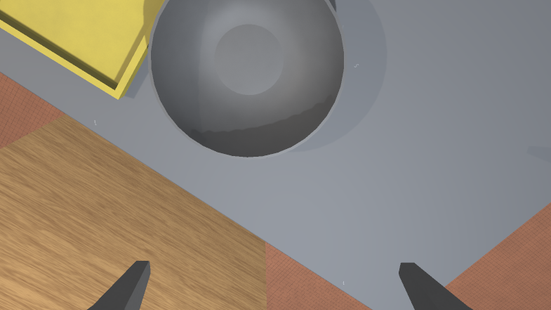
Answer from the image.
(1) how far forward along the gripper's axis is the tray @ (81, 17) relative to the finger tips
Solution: 295 millimetres
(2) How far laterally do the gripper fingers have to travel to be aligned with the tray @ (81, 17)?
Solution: 187 millimetres to the left
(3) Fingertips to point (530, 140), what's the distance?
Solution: 435 millimetres
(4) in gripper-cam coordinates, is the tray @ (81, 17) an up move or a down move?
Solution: Up
